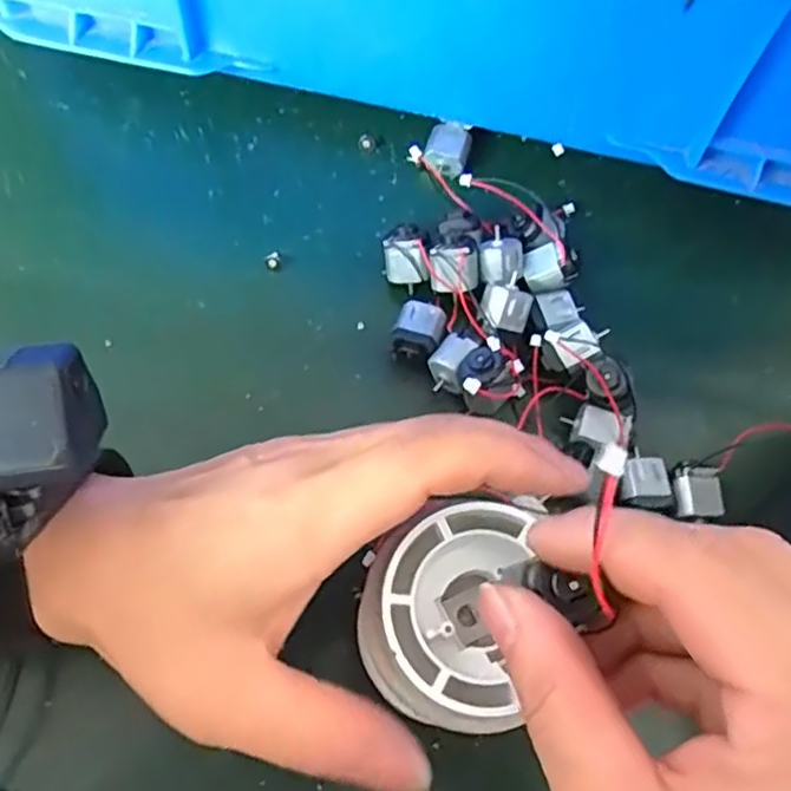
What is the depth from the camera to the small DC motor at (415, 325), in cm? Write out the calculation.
Opposite edges: (418, 300), (418, 359)
Physical span across the view ≈ 2.4 cm
Span in the image = 359 − 300 = 59 px
Focal length ≈ 740 px
Distance from the camera = focal length × physical span ÷ span in the image = 740 × 2.4 ÷ 59 = 30.1 cm
